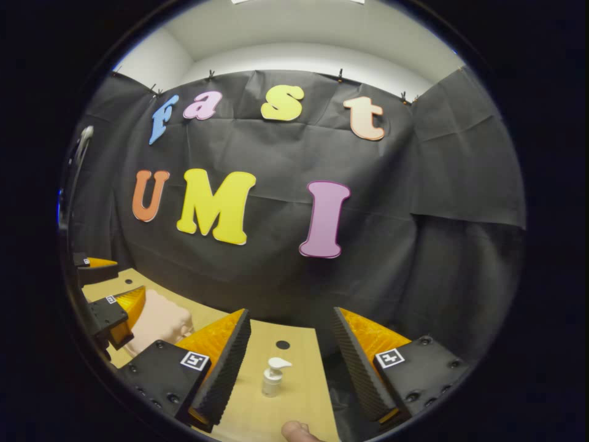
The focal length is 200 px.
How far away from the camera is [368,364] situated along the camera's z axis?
0.203ft

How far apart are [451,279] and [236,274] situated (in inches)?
33.17

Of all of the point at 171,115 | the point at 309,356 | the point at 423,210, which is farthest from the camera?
the point at 171,115

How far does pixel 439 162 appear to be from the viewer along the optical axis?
61.7cm

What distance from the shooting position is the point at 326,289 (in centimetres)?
73.1

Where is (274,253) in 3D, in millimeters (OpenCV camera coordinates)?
(-74, 139, 713)

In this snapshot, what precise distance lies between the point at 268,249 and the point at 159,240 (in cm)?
57.0

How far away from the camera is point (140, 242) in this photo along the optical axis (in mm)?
806

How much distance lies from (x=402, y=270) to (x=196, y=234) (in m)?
0.917

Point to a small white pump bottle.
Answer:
(272, 376)

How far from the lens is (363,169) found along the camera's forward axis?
28.52 inches

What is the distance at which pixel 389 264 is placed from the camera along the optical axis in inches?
29.02

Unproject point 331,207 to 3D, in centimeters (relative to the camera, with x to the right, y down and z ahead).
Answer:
(13.7, -5.5, 70.5)

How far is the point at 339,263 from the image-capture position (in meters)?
0.730

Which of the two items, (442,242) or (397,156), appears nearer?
(442,242)

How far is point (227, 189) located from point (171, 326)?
60.1 cm

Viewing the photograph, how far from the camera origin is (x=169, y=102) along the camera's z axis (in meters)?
0.810
